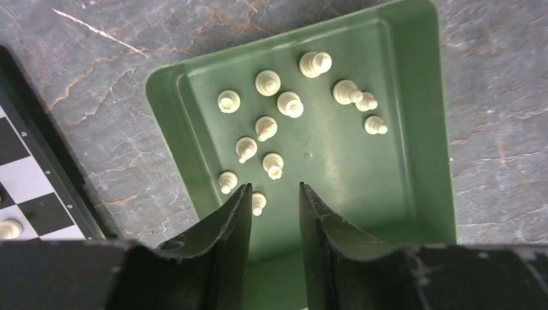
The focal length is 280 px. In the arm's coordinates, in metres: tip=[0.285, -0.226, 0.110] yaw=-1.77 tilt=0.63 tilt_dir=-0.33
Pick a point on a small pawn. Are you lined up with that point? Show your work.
Small pawn: pixel (375, 127)
Where the gripper would land, going straight down: (265, 149)
Error right in the image ≈ 0.091 m
Error up in the image ≈ 0.020 m
Image right, in the arm's axes = (cos(yaw), sin(yaw)) = (cos(-1.77), sin(-1.77)) = (-0.198, -0.980)
Image up, in the arm's axes = (-sin(yaw), cos(yaw)) = (0.980, -0.198)
Move = error right × image right + error up × image up = 0.091 × (-0.198, -0.980) + 0.020 × (0.980, -0.198) = (0.002, -0.093) m
New position = tip + move = (0.285, -0.226) + (0.002, -0.093) = (0.287, -0.319) m
Length of the move = √(0.002² + (-0.093)²) = 0.093 m
Lined up (within 0.02 m)? 0.093 ≥ 0.02, so no
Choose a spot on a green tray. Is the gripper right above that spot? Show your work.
Green tray: pixel (379, 174)
Where the gripper would land, going straight down: (265, 149)
Error right in the image ≈ 0.106 m
Error up in the image ≈ -0.026 m
Image right, in the arm's axes = (cos(yaw), sin(yaw)) = (cos(-1.77), sin(-1.77)) = (-0.198, -0.980)
Image up, in the arm's axes = (-sin(yaw), cos(yaw)) = (0.980, -0.198)
Move = error right × image right + error up × image up = 0.106 × (-0.198, -0.980) + (-0.026) × (0.980, -0.198) = (-0.046, -0.099) m
New position = tip + move = (0.285, -0.226) + (-0.046, -0.099) = (0.239, -0.325) m
Length of the move = √((-0.046)² + (-0.099)²) = 0.109 m
Lined up (within 0.02 m)? 0.109 ≥ 0.02, so no
